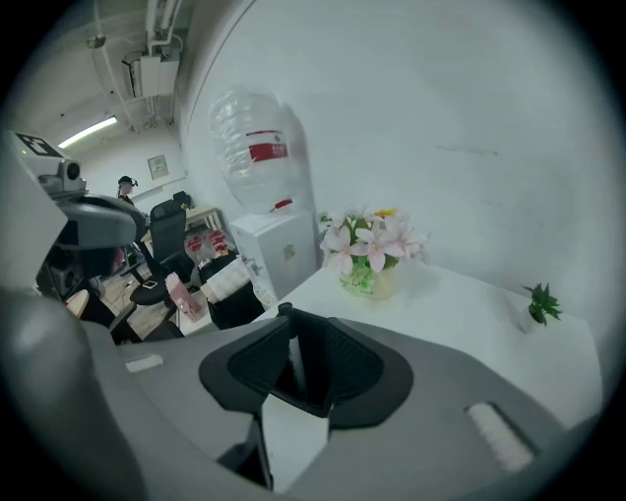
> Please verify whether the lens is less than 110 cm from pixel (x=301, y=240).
yes
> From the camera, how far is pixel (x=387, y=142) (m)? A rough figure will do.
approx. 0.33 m
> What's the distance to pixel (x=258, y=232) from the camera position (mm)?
approx. 498 mm
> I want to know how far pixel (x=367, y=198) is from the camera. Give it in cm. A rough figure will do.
approx. 45 cm
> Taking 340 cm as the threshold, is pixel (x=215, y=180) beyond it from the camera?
no
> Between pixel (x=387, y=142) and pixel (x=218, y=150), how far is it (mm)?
approx. 569 mm
